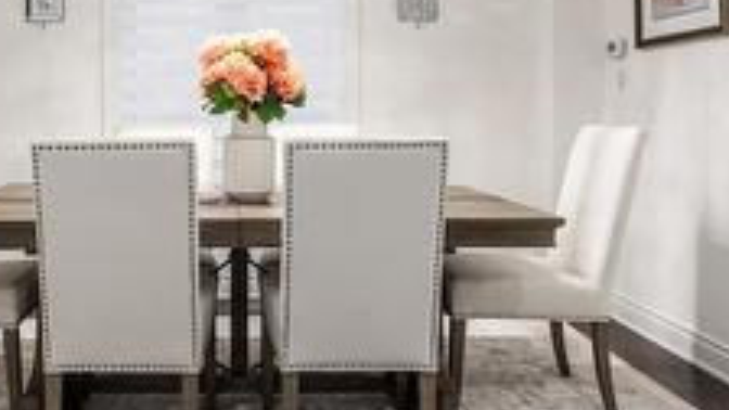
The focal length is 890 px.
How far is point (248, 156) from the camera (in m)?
3.107
